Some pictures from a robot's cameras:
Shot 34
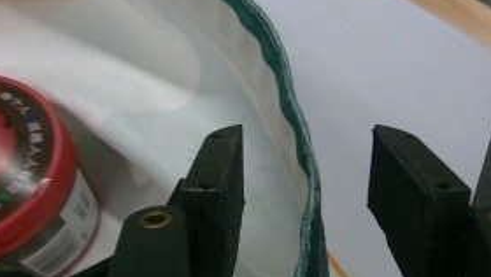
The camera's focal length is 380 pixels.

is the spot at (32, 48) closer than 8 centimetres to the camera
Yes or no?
no
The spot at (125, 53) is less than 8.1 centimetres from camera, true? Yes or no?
no
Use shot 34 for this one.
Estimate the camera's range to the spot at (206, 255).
7.5 centimetres
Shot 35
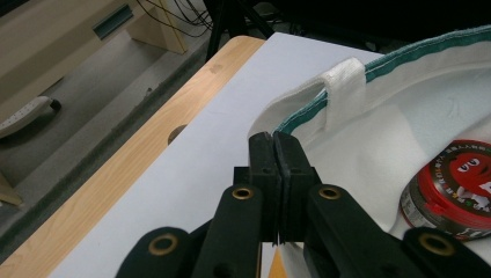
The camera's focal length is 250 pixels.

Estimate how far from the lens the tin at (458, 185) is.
17.5 centimetres
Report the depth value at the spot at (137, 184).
33.0 centimetres
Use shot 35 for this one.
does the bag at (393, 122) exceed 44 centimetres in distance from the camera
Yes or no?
no
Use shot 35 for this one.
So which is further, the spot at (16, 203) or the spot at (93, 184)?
the spot at (16, 203)
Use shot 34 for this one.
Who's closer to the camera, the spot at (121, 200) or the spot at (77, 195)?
the spot at (77, 195)
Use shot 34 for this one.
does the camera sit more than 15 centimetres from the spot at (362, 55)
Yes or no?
yes
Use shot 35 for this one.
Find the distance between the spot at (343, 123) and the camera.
16.6 centimetres
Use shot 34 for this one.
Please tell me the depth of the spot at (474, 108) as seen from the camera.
27.2 centimetres
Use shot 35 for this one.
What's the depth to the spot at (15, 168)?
132.1 centimetres
